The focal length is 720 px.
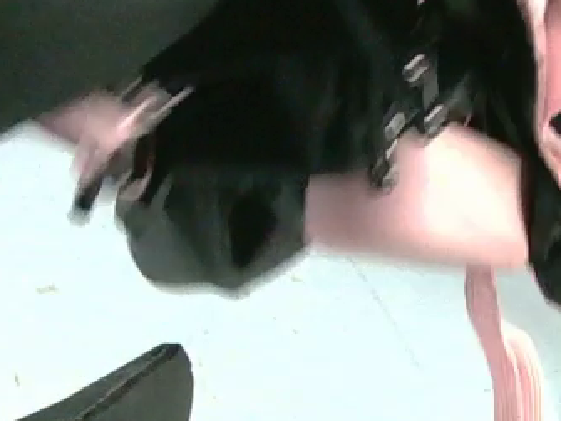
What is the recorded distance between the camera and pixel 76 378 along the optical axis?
0.312 m

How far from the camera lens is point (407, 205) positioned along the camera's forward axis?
131 millimetres

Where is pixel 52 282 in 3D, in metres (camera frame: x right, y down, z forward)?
(-0.093, 0.031, 0.318)

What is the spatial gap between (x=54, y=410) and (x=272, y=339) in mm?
238

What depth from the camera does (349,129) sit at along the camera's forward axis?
0.126 meters

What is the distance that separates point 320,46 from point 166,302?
0.754ft

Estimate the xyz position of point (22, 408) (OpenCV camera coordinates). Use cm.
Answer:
(-10.2, 8.0, 30.3)

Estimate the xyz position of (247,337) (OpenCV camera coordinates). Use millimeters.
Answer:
(-15, 60, 340)

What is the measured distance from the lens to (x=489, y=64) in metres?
0.120

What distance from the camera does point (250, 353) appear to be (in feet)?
1.113

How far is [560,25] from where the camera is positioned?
0.407 ft

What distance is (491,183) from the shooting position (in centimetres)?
13.6

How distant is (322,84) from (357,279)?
0.252 meters

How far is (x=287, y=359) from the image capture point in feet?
1.129

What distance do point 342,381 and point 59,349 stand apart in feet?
0.424

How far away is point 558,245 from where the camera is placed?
14.5 centimetres
